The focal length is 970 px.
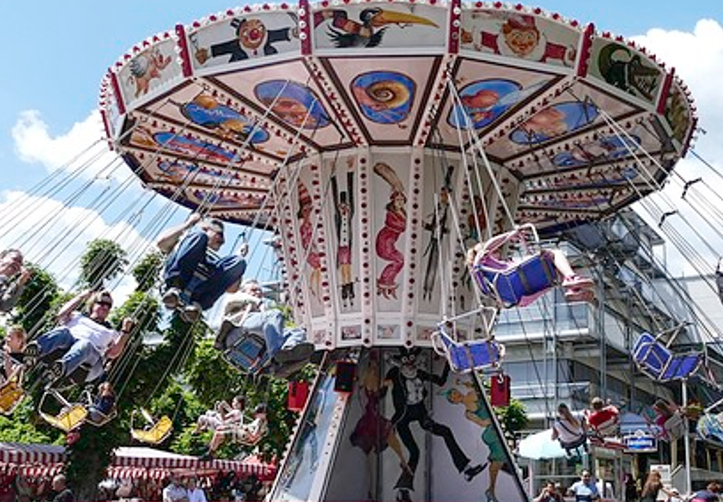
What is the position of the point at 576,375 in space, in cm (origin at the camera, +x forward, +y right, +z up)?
(4339, 981, -563)

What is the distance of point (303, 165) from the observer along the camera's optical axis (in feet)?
50.5

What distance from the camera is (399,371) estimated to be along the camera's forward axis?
48.3 feet

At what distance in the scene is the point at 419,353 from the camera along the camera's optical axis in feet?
48.5

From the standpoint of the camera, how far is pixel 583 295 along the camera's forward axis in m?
9.77

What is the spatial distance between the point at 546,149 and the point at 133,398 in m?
17.1

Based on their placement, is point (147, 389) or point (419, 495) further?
point (147, 389)

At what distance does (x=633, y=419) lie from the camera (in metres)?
20.9

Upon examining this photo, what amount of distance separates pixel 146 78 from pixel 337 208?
335 centimetres

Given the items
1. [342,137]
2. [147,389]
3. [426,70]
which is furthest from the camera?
[147,389]

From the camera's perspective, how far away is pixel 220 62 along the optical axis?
12516mm

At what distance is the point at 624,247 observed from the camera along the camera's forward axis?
78.2 ft

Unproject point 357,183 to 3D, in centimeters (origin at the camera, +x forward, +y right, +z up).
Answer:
(1466, -6, 100)

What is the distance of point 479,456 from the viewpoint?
1413 centimetres

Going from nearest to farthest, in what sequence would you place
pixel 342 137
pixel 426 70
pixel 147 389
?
pixel 426 70
pixel 342 137
pixel 147 389

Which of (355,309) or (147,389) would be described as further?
(147,389)

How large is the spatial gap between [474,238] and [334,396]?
3.32 m

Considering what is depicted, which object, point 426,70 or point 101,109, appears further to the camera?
point 101,109

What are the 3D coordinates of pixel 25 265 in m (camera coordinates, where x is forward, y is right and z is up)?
(12.56, -4.28, -0.19)

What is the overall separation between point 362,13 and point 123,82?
160 inches

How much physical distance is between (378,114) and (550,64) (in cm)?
264

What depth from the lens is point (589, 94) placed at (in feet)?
43.4

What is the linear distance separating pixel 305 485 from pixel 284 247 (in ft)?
12.5
